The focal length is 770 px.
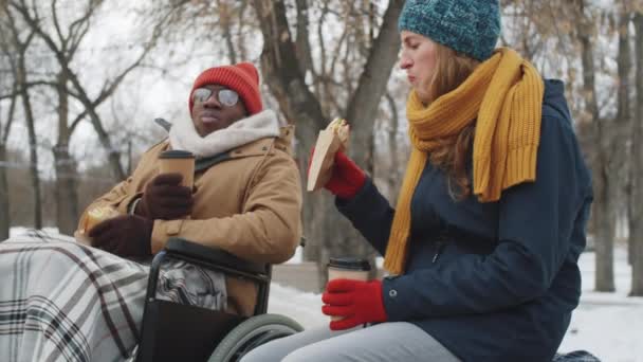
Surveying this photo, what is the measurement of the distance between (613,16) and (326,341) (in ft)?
24.2

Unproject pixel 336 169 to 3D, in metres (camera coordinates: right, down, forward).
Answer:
(0.05, -0.03, 2.32)

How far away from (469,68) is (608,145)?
1303 cm

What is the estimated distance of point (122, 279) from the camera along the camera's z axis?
2.52 m

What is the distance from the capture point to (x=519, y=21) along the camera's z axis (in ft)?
26.1

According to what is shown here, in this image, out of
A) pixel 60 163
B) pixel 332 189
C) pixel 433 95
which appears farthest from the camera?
pixel 60 163

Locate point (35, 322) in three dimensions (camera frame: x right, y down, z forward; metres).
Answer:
(-0.86, 0.43, 2.32)

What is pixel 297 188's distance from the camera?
314cm

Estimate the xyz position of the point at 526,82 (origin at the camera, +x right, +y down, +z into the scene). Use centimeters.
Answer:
(49, -24, 185)

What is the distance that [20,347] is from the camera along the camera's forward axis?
7.73 feet

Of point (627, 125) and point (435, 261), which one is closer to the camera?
point (435, 261)

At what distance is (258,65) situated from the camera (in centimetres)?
991

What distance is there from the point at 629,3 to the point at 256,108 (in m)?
4.80

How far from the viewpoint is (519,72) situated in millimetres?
1925

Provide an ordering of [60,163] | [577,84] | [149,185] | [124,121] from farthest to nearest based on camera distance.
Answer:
1. [124,121]
2. [60,163]
3. [577,84]
4. [149,185]

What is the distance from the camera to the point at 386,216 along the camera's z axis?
236 centimetres

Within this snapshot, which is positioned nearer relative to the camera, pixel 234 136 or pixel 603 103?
pixel 234 136

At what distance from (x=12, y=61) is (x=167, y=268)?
18.2m

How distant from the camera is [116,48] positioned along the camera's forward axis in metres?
14.1

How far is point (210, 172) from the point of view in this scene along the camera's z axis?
3.16 m

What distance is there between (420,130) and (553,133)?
36 centimetres

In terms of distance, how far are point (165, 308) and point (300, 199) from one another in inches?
31.9

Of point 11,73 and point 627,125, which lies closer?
point 627,125
